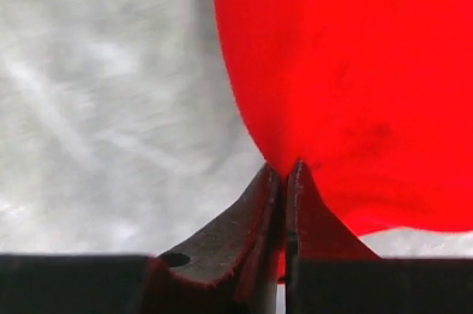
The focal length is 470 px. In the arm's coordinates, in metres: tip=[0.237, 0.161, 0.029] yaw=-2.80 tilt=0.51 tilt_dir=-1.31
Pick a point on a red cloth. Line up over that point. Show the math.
Red cloth: at (445, 14)
Spot straight below the gripper: (285, 152)
Gap right in the picture ≈ 0.052 m
Gap up in the picture ≈ 0.046 m
Picture right, in the arm's axes = (cos(yaw), sin(yaw)) = (cos(-2.80), sin(-2.80)) = (-0.942, -0.335)
Picture up, in the arm's axes = (-sin(yaw), cos(yaw)) = (0.335, -0.942)
Move = gap right × picture right + gap up × picture up = 0.052 × (-0.942, -0.335) + 0.046 × (0.335, -0.942) = (-0.034, -0.061) m
Goal = tip + move = (0.237, 0.161) + (-0.034, -0.061) = (0.203, 0.100) m
Length of the move = √((-0.034)² + (-0.061)²) = 0.070 m
Lined up before the move (within 0.02 m)? 0.070 ≥ 0.02, so no
